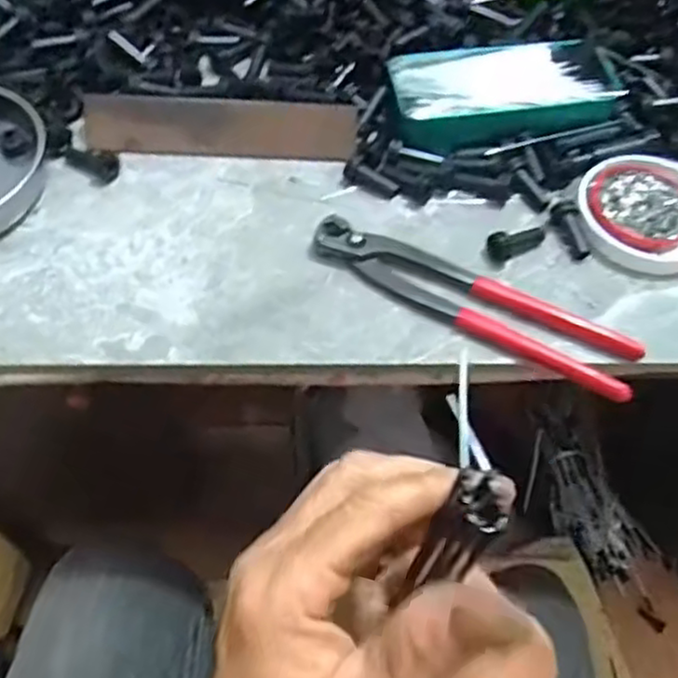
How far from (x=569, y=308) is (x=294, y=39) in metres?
0.293

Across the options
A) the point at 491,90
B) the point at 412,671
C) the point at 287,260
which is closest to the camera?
the point at 412,671

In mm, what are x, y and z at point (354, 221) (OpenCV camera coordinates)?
(10, -75, 458)

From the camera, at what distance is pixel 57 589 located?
0.540m

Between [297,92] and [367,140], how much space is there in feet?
0.202

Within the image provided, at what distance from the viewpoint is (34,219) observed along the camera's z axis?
450 mm

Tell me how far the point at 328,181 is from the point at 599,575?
0.858m

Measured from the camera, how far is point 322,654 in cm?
19.9

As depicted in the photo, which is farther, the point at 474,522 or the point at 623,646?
the point at 623,646

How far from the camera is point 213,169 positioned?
0.480 m

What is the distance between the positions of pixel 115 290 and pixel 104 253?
0.031 metres

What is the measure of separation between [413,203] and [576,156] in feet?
0.387

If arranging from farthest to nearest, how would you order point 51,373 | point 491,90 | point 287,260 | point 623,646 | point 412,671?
point 623,646 > point 491,90 > point 287,260 > point 51,373 > point 412,671

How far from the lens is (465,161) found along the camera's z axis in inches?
18.80

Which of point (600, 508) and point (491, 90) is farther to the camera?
point (600, 508)

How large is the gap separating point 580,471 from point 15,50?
0.970m

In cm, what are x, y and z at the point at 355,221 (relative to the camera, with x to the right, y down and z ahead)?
(1.0, -7.5, 45.8)

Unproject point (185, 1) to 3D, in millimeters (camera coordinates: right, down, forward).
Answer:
(-118, -261, 552)

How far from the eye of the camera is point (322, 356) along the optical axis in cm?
40.4

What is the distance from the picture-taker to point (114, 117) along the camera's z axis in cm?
48.1

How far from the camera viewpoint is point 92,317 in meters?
0.411

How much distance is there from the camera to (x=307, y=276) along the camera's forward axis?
43.5cm

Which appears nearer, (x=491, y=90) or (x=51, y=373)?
(x=51, y=373)
